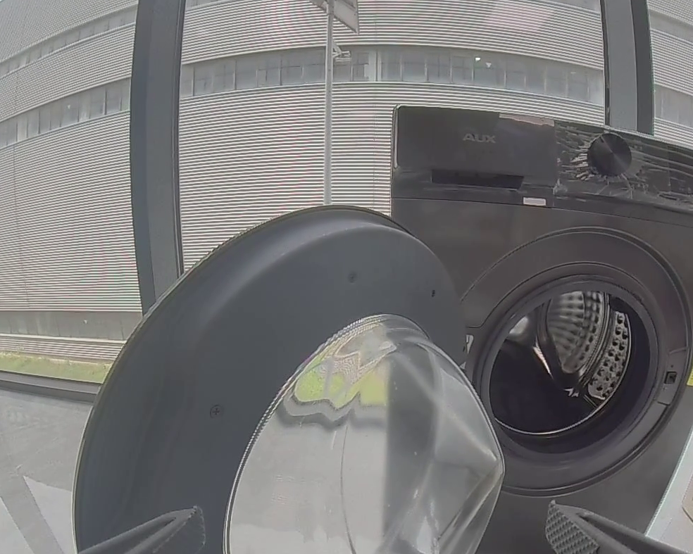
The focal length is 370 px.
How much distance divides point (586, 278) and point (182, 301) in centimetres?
51.0

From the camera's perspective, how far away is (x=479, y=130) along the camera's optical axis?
0.443 metres

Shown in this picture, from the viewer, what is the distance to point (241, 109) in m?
1.118

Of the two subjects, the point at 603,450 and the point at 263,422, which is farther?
the point at 603,450

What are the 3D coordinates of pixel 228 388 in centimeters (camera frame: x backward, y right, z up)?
(-18.9, -6.5, -6.0)

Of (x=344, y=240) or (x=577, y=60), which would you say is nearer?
(x=344, y=240)

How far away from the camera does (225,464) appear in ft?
0.621

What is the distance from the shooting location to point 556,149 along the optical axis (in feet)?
1.417

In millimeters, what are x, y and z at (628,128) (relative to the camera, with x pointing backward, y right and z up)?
(-897, 833, 478)

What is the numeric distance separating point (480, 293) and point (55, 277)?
1.537m

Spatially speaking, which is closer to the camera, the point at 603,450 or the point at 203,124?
the point at 603,450

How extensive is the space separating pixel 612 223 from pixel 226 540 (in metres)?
0.568

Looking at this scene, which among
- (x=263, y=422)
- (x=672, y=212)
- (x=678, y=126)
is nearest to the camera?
(x=263, y=422)

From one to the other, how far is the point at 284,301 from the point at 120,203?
122.0cm

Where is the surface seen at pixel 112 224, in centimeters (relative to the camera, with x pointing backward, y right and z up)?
(-116.7, -81.5, 20.3)

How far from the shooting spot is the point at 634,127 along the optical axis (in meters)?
0.864

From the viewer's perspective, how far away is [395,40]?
1030 millimetres

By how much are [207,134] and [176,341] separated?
45.43 inches

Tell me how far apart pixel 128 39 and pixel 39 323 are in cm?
117.2

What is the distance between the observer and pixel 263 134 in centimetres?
112.4

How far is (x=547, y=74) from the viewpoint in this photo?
3.252 feet

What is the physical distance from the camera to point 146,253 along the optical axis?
1073 millimetres

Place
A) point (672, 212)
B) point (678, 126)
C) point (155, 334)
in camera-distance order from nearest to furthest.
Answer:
1. point (155, 334)
2. point (672, 212)
3. point (678, 126)
